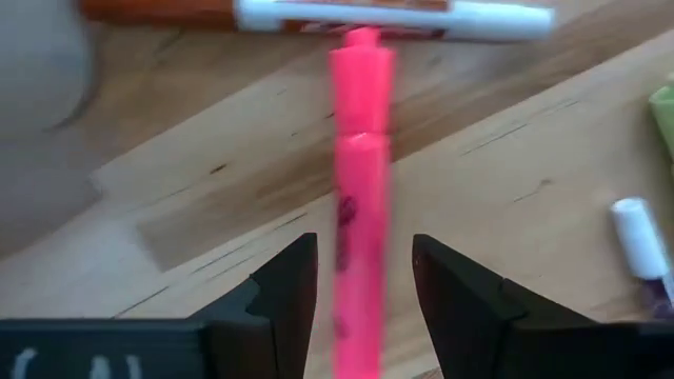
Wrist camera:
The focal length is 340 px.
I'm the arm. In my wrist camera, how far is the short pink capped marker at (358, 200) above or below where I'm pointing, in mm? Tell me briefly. Shift 18 millimetres up to line up.
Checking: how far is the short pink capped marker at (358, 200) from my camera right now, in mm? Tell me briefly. The depth is 102 millimetres.
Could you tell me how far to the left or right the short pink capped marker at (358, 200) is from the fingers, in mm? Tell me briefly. Estimate: 4 millimetres to the left.
